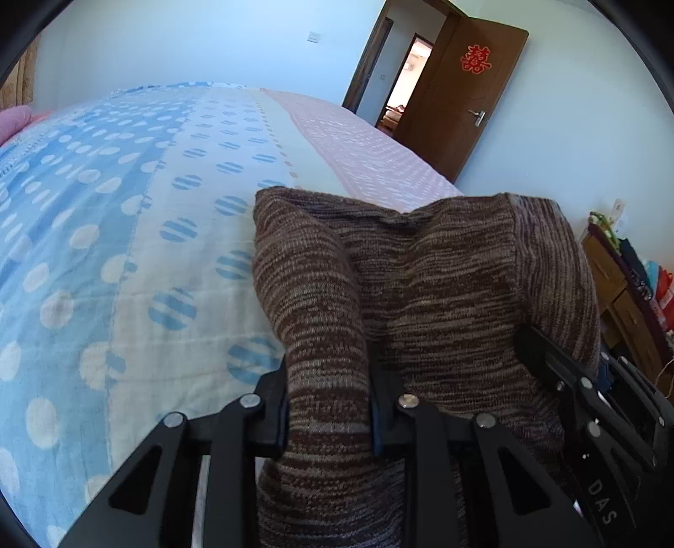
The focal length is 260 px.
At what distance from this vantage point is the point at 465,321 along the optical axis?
0.13 meters

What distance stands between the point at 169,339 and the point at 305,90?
2.20 metres

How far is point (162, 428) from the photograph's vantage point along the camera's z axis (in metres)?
0.06

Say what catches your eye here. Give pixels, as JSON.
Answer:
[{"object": "wooden cabinet", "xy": [624, 294]}, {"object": "brown striped knit garment", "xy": [426, 294]}]

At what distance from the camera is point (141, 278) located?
14.6 centimetres

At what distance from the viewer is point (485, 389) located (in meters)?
0.11

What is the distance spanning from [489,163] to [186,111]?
2129 millimetres

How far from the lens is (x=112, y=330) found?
11.6 cm

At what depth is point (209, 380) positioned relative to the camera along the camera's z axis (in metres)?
0.12

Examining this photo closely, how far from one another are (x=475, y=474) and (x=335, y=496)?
0.04m

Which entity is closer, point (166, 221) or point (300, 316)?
point (300, 316)

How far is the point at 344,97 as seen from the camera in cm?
177.1

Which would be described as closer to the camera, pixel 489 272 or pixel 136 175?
pixel 489 272

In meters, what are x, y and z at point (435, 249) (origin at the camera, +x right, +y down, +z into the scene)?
(0.067, -0.025, 0.154)

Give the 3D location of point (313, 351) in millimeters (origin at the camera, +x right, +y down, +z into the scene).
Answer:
(-6, 23, 95)

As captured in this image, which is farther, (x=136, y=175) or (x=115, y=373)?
(x=136, y=175)

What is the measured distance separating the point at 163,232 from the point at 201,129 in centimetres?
30.2

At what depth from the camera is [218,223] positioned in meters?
0.21
